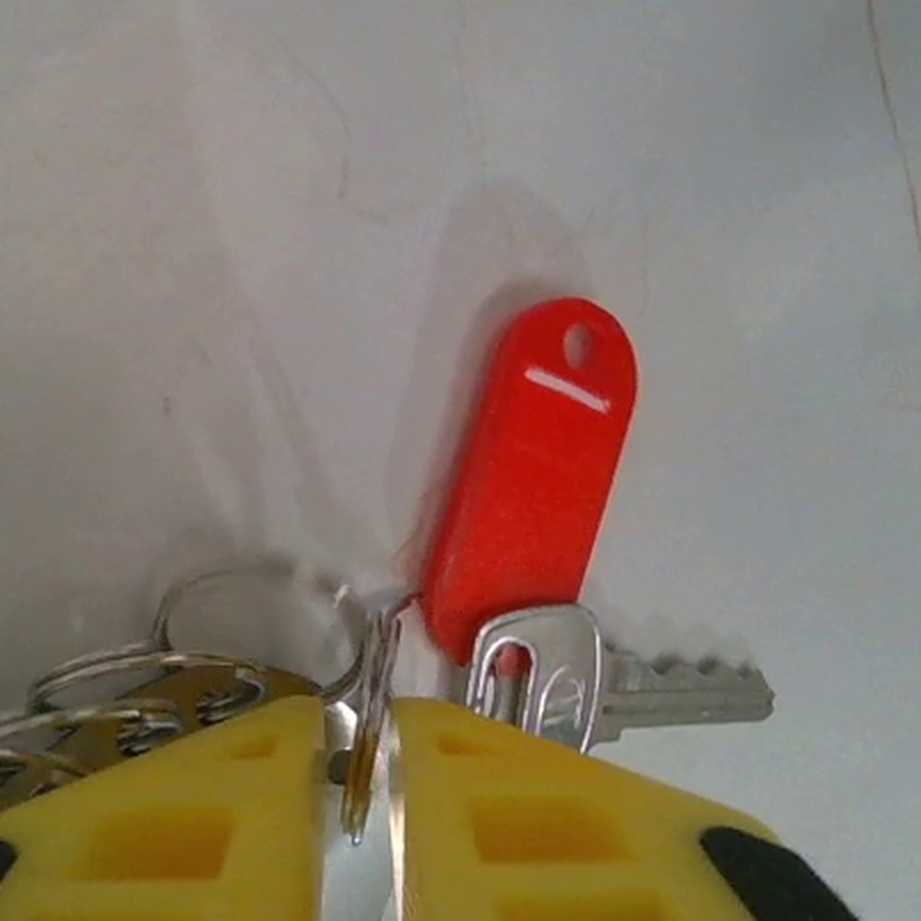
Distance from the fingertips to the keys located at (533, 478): 38 millimeters.
